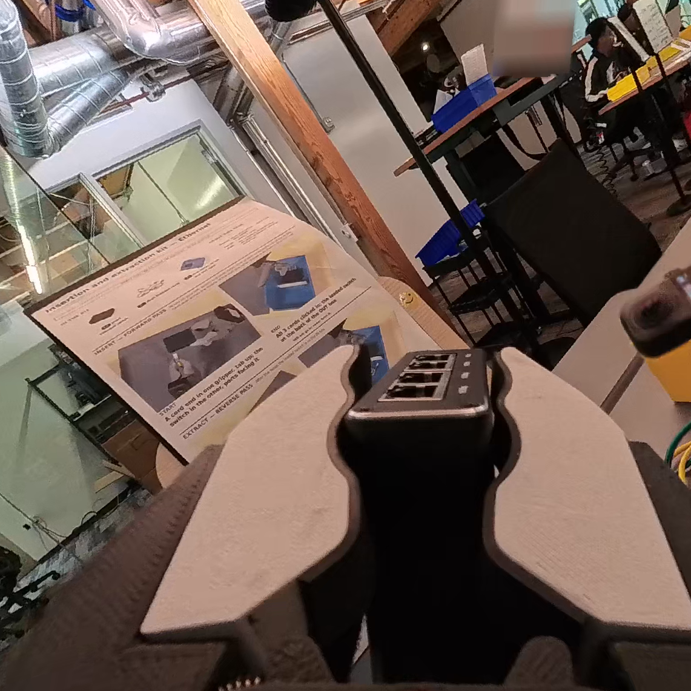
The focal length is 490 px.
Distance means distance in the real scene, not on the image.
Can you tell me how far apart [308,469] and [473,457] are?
0.107 feet

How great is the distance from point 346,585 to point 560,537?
33 mm

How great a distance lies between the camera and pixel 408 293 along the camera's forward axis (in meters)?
0.594

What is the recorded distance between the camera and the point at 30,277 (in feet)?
17.957

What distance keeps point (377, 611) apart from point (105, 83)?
159.14 inches

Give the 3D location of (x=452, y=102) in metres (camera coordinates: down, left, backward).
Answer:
(-1.153, -0.550, -2.394)

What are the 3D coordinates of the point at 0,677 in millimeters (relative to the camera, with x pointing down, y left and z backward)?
(2408, 2394, -3822)

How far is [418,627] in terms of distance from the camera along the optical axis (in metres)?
0.102

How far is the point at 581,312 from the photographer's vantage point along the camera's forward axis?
3.478 ft

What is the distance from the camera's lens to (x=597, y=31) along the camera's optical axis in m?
3.774

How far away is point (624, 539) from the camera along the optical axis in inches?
2.55

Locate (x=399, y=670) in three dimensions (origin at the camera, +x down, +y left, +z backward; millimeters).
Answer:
(74, -13, -104)

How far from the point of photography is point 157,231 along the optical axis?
17.493 feet

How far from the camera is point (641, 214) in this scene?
11.205ft

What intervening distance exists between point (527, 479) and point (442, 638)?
49 millimetres

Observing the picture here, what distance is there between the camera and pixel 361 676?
1.750 ft
